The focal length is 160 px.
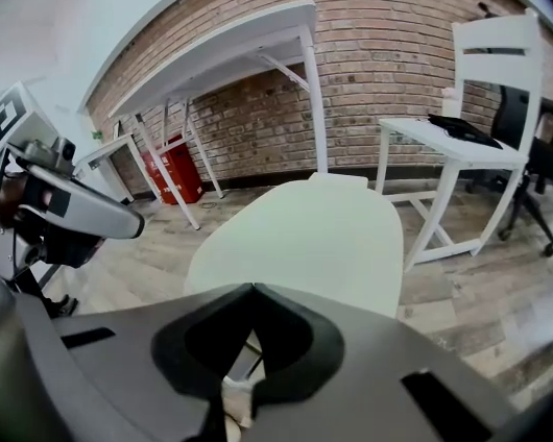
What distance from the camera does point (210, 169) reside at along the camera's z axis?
95.1 cm

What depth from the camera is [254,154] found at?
3.183 feet

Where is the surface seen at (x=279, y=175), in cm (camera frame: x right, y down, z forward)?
(2.1, -30.8, 103.4)

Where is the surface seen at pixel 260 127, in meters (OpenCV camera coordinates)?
(-0.088, -0.561, 0.841)

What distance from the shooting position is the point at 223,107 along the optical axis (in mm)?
779

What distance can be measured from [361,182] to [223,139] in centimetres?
96.7

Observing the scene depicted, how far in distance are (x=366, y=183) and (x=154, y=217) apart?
1453 millimetres

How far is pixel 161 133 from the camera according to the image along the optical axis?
935 mm

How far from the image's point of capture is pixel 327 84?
625mm

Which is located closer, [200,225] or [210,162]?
[200,225]

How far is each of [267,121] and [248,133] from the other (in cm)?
14.5

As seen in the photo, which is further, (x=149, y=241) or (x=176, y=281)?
(x=149, y=241)

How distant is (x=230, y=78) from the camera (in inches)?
21.30

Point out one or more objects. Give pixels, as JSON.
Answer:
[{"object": "lid", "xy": [325, 232]}, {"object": "brick wall", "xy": [391, 69]}]

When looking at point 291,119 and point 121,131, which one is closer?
point 291,119

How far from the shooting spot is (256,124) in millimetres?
832

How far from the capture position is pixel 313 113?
38.0cm

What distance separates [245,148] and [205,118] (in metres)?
0.349
